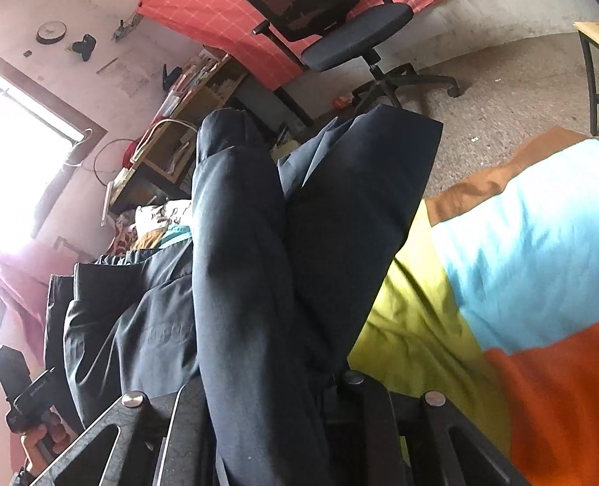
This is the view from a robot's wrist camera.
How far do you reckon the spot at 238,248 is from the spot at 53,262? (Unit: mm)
A straight line from the spot at 238,248 to the spot at 53,262 would be 1014 millimeters long.
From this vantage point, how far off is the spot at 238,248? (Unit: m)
The distance between the lens and the spot at 238,248 is 0.079 meters.
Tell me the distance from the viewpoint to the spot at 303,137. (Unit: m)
The estimated depth of the spot at 303,137 from the camera is 1.659 meters.
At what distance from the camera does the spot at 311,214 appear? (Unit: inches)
Along the camera's viewing axis, the spot at 311,214 is 4.2 inches out.
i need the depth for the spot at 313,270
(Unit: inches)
The spot at 313,270 lies at roughly 3.9 inches from the camera.
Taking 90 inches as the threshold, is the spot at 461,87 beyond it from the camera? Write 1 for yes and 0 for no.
0
